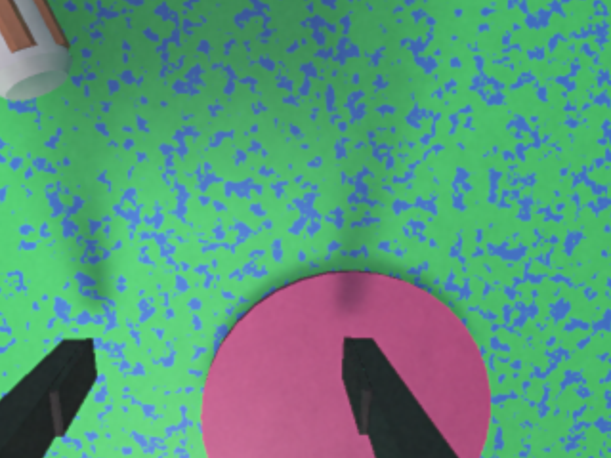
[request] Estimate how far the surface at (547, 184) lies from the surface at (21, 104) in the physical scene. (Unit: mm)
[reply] 153
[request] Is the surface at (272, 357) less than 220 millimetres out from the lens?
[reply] Yes
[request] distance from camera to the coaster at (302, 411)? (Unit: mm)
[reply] 144
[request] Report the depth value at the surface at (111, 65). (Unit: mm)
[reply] 131
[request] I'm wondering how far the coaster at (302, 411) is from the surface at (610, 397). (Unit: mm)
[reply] 99
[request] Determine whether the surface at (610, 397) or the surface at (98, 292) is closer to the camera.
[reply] surface at (98, 292)
